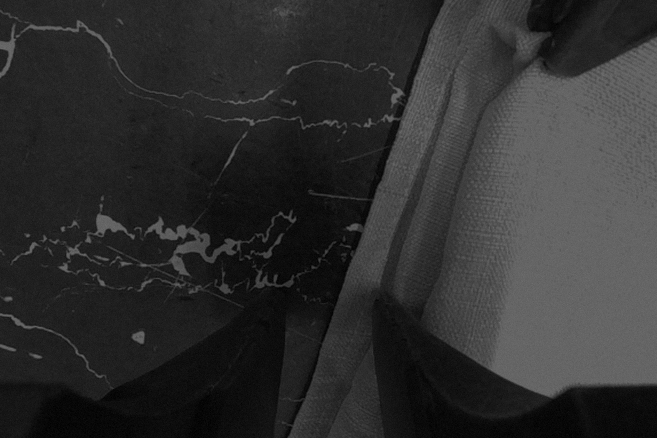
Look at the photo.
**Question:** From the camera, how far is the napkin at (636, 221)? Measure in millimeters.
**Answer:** about 139 mm

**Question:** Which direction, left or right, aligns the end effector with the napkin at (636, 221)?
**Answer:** right

